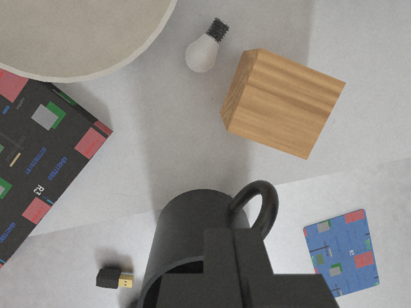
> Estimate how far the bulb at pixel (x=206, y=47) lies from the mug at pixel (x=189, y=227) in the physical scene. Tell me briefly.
Straight line: 11.3 cm.
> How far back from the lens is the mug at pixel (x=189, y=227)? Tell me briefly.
17.7 cm from the camera.
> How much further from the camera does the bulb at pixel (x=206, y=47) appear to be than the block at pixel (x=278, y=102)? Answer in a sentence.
My estimate is 2.7 cm.
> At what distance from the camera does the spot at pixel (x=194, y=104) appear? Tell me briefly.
About 20.6 cm.
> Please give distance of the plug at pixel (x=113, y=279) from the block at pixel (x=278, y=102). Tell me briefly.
Roughly 19.9 cm in a straight line.
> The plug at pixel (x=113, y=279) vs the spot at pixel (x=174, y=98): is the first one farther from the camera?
Yes.
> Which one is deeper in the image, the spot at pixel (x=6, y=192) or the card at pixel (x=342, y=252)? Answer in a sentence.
The card at pixel (x=342, y=252) is further.
